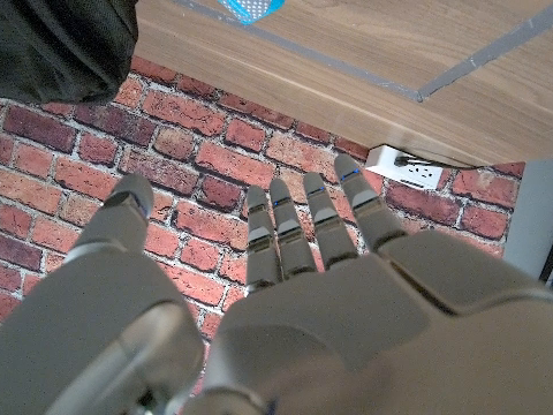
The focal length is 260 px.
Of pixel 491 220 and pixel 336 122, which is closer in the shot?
pixel 336 122

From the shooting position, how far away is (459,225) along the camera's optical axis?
0.620 m

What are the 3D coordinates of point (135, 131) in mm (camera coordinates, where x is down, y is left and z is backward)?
(-159, 324, -577)

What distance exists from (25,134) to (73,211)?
0.199m

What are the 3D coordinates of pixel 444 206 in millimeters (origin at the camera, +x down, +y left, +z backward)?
(-1, -393, -624)

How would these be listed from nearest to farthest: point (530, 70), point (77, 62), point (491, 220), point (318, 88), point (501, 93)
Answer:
point (77, 62) < point (530, 70) < point (501, 93) < point (318, 88) < point (491, 220)

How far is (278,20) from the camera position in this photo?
0.299m

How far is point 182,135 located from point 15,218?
0.437 meters

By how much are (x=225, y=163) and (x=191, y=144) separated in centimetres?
8.5

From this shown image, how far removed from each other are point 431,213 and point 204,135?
0.559 meters

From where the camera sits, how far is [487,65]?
258 millimetres

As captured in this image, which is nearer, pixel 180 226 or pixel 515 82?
pixel 515 82

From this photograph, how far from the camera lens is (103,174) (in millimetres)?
576

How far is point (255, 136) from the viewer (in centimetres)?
59.5

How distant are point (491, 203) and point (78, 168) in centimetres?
94.8

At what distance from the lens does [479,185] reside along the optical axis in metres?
0.606

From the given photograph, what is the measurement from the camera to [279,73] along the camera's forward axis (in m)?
0.422

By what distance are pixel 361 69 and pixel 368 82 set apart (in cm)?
2.8

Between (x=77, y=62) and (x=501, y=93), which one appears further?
(x=501, y=93)

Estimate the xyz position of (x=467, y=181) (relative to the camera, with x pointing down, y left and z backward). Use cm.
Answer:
(-5.4, -43.4, -60.9)

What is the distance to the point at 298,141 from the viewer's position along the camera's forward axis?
1.983 ft

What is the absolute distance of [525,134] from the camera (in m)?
0.344

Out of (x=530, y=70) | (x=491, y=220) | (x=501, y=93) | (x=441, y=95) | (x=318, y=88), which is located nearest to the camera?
(x=530, y=70)
